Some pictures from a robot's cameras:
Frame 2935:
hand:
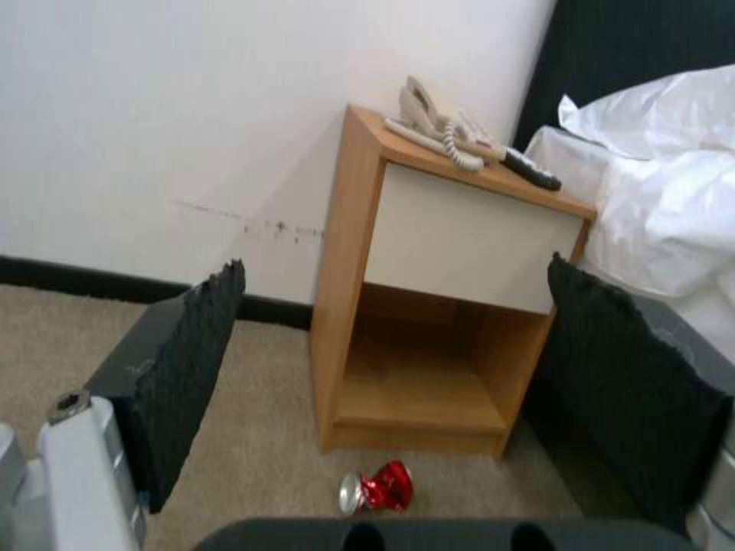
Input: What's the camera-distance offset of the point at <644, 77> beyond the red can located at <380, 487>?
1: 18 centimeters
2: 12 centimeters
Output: 1: 18 centimeters
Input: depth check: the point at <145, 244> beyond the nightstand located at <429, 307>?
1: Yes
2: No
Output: 2: No
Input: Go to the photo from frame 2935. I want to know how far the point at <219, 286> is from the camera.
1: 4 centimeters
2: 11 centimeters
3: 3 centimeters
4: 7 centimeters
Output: 2: 11 centimeters
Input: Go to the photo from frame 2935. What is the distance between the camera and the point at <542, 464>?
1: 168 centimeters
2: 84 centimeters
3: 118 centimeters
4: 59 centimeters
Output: 2: 84 centimeters
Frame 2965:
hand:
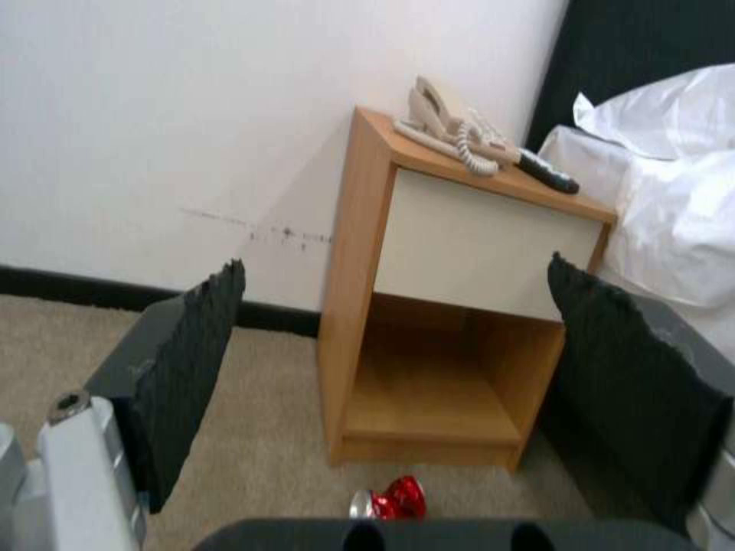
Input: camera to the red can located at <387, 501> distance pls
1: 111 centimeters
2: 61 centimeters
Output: 2: 61 centimeters
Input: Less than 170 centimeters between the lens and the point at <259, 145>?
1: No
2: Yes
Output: 2: Yes
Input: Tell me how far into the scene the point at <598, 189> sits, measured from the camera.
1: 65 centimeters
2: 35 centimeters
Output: 1: 65 centimeters
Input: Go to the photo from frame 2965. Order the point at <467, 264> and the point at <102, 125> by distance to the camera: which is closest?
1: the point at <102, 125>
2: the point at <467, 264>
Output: 2: the point at <467, 264>
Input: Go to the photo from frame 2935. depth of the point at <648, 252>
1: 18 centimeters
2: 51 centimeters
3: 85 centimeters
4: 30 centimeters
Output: 2: 51 centimeters
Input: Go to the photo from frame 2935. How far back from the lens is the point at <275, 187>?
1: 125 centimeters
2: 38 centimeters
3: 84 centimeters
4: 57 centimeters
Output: 3: 84 centimeters
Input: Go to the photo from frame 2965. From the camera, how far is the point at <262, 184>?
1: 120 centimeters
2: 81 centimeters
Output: 2: 81 centimeters
